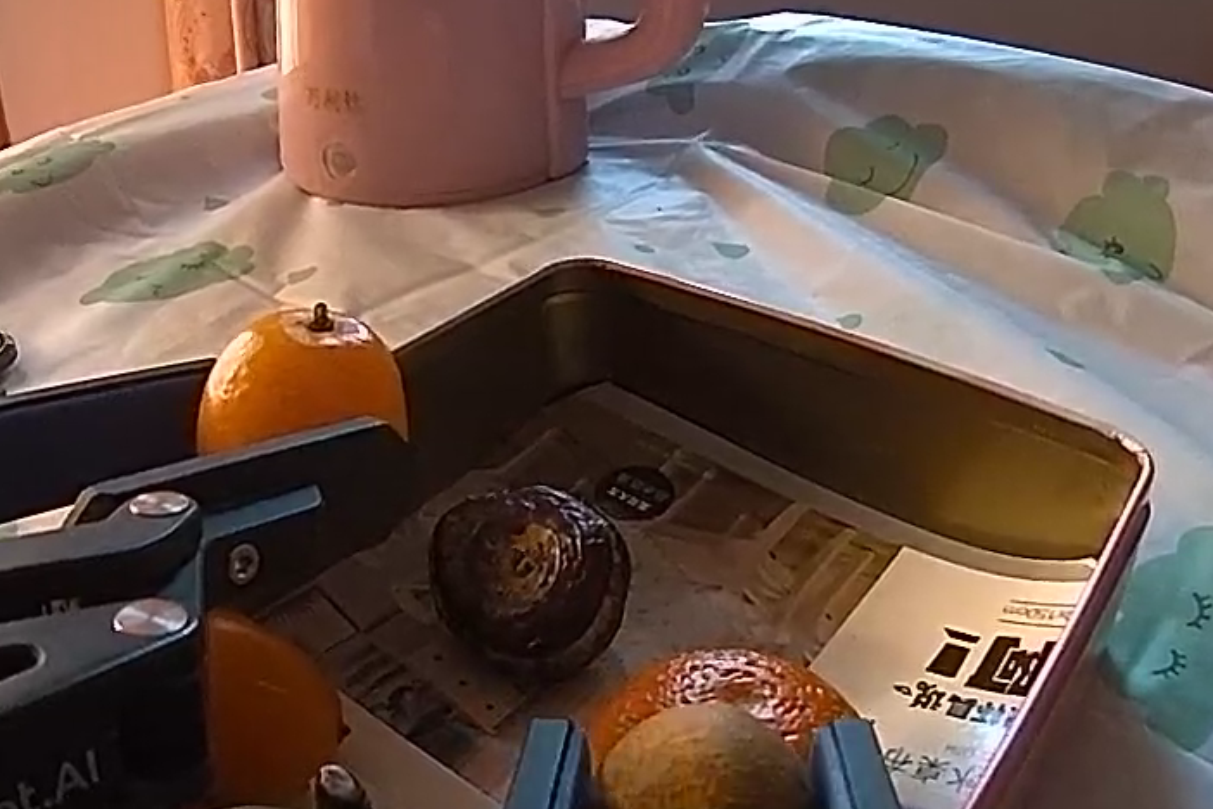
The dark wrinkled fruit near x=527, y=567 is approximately 3.9 centimetres in width.
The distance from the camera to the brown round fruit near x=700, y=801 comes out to 10.5 centimetres.
